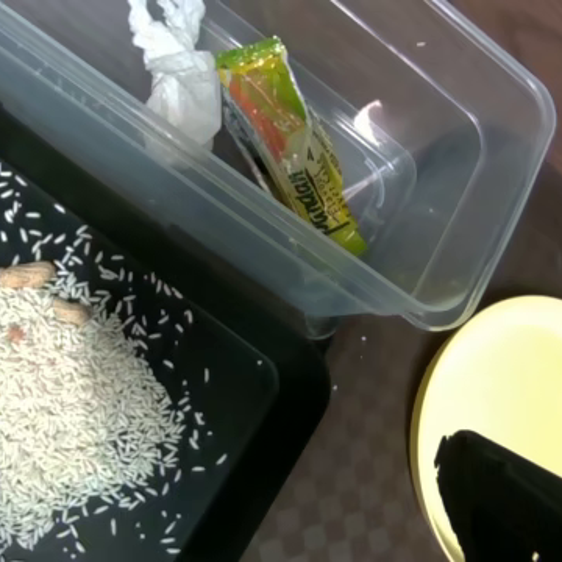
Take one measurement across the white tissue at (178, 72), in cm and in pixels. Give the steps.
Actual size ≈ 3.2 cm
Endpoints: (152, 78), (213, 66)
Size in the image = √((213 − 152)² + (78 − 66)²) = 62 px
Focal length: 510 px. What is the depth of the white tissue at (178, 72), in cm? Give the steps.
Depth = focal length × actual size ÷ size in the image = 510 × 3.2 ÷ 62 = 26.3 cm
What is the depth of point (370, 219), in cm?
30.2
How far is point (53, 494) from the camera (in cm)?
23.8
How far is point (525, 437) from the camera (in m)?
0.310
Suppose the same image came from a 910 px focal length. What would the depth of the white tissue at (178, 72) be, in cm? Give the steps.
Depth = focal length × actual size ÷ size in the image = 910 × 3.2 ÷ 62 = 47.0 cm
